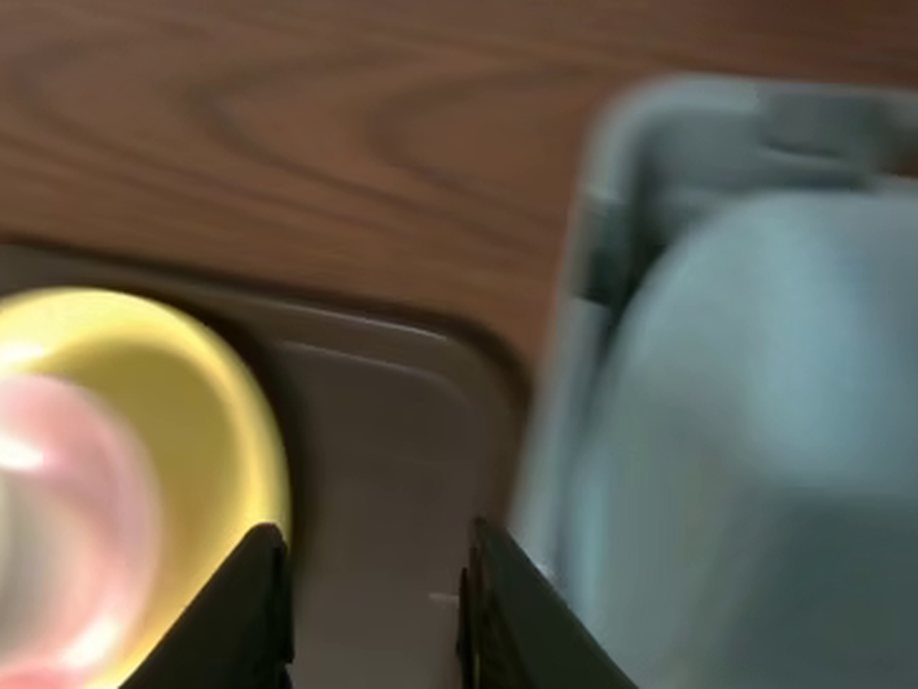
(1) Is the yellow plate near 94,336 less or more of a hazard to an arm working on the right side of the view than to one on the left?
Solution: less
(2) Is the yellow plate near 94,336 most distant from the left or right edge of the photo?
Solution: right
